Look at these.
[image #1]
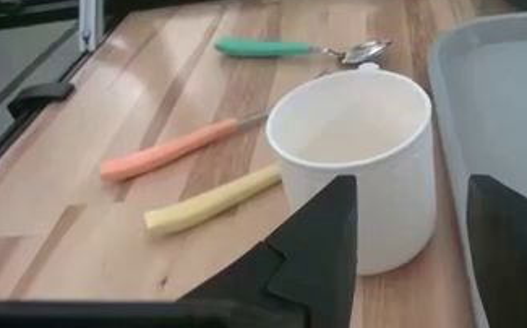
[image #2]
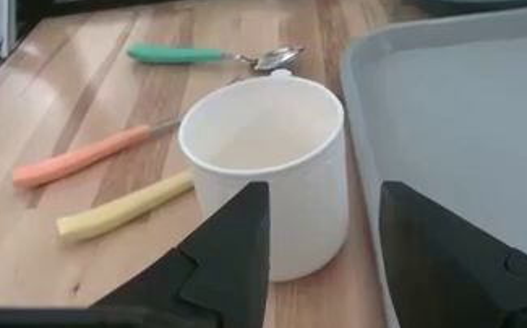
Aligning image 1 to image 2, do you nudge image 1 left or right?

left

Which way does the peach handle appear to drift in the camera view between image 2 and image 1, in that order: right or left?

right

